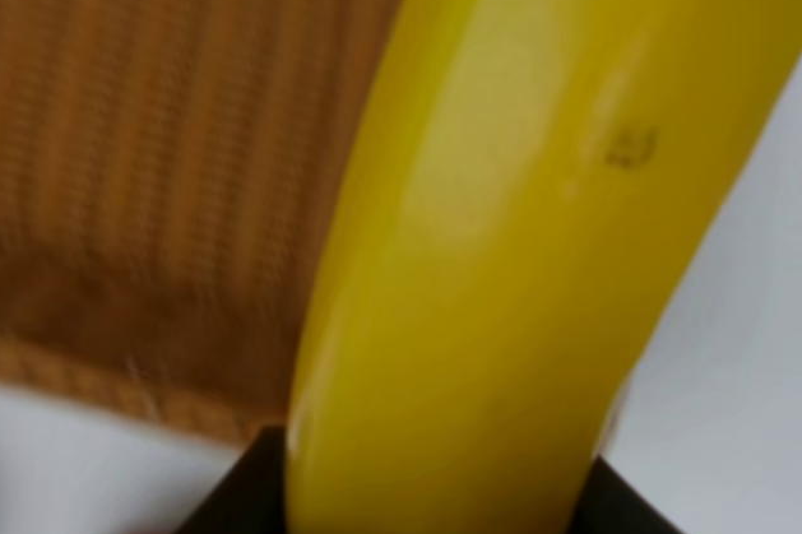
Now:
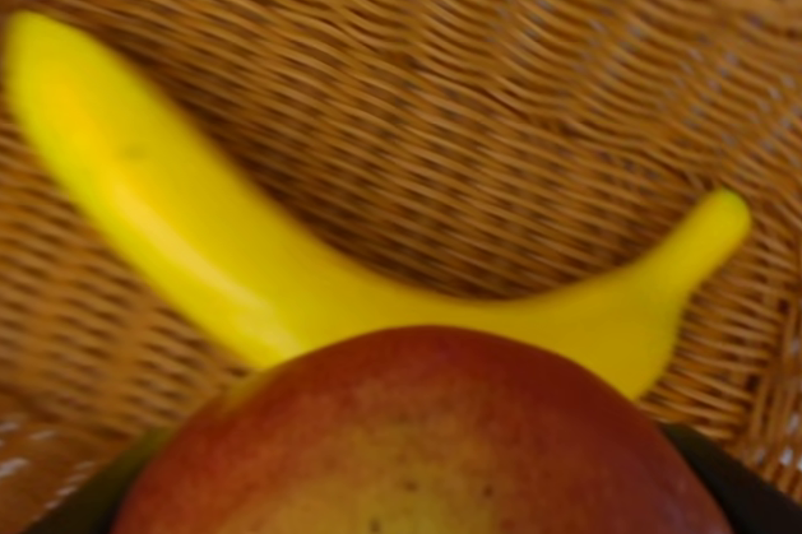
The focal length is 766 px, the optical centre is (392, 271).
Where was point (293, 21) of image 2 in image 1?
out of view
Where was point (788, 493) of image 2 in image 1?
on the gripper
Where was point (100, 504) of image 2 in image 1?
on the gripper
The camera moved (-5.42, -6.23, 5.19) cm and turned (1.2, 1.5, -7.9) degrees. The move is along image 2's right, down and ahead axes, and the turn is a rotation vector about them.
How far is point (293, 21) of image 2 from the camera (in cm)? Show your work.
Same point in image 1: out of view, so can't triangulate
Estimated depth ≈ 23.5 cm
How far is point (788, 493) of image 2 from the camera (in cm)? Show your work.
Same point in image 1: it moves with the camera, so can't triangulate
Estimated depth ≈ 9.7 cm
